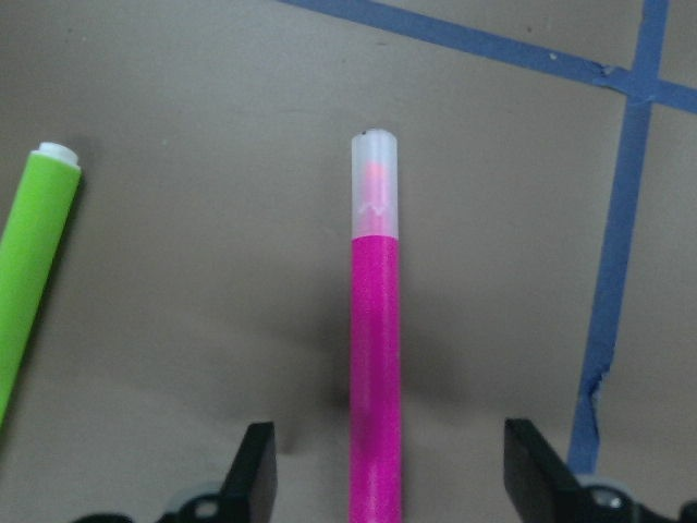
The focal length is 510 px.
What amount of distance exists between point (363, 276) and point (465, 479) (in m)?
0.073

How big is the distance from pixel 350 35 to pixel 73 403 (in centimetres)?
15.7

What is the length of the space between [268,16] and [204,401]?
138 mm

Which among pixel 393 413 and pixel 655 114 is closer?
pixel 393 413

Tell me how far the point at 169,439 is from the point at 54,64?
13.6 cm

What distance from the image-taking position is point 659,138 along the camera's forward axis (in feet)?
0.607

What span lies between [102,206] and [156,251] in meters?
0.024

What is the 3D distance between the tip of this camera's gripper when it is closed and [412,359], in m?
0.028

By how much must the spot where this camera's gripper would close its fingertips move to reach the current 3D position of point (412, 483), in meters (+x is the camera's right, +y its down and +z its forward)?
(0.008, 0.013, 0.002)

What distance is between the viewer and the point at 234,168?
0.576 ft

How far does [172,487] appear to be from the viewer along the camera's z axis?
158 millimetres

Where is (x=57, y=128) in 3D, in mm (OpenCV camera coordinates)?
(-102, -46, 175)

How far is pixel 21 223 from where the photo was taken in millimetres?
157

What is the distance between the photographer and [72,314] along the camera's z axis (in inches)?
6.50

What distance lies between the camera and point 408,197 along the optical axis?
6.97 inches

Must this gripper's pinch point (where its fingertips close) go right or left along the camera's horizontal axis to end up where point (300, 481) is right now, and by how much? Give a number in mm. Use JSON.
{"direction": "left", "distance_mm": 28}

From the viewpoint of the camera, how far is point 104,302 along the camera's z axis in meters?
0.166

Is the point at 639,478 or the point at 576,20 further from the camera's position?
the point at 576,20

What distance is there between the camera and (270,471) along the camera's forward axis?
0.143 meters

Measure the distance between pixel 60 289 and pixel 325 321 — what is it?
88mm

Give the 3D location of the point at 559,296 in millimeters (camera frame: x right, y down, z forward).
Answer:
(71, 12, 174)

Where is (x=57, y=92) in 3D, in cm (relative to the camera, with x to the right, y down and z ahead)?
(-10.3, -5.9, 17.7)

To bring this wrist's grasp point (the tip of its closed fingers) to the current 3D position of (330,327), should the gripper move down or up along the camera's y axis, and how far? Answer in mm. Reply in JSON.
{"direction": "up", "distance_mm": 36}

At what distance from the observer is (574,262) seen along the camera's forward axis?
17.6 cm
